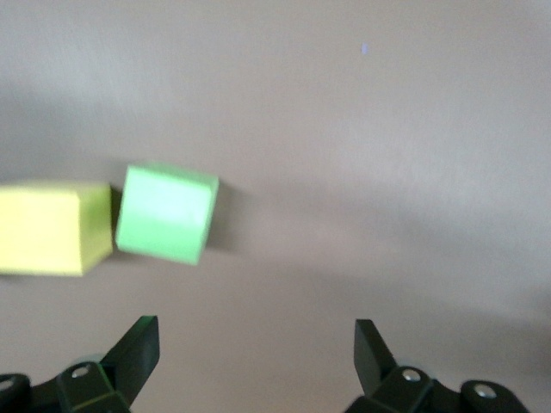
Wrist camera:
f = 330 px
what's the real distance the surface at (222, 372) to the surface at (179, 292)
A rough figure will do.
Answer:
10 cm
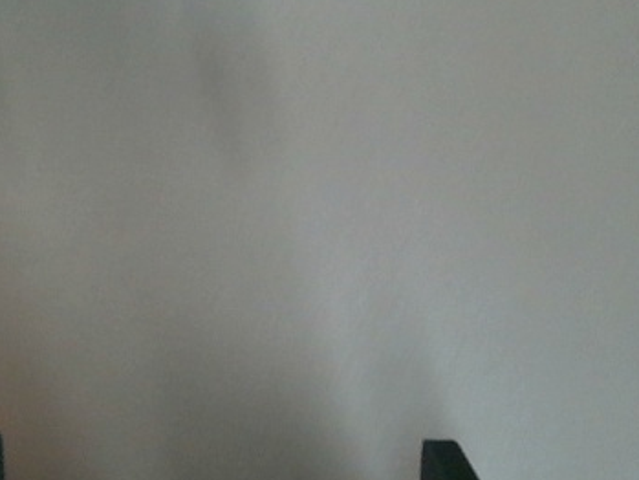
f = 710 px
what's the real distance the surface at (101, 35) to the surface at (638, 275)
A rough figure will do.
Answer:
27 cm
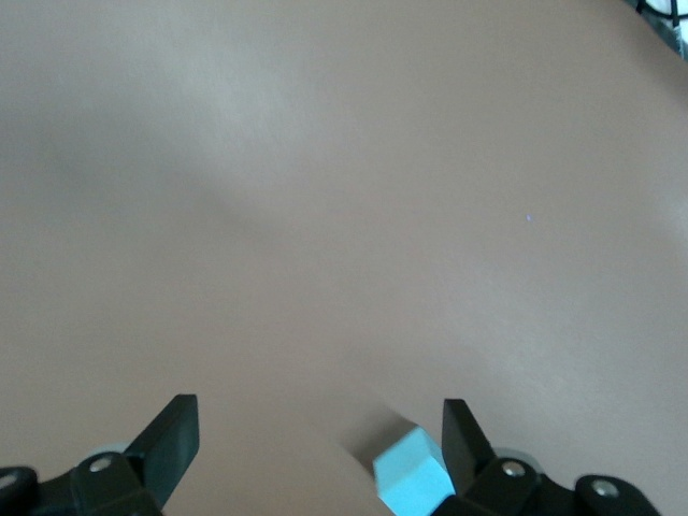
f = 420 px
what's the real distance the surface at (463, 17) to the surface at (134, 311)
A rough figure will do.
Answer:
43 cm
